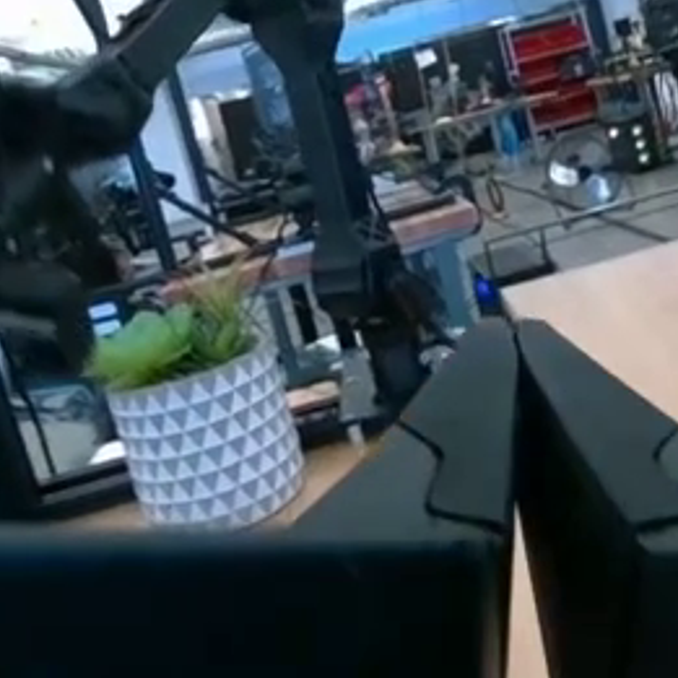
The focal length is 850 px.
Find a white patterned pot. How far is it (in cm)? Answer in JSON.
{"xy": [209, 435], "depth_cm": 61.6}
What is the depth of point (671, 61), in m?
5.481
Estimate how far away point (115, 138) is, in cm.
54.0
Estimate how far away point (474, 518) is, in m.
0.060
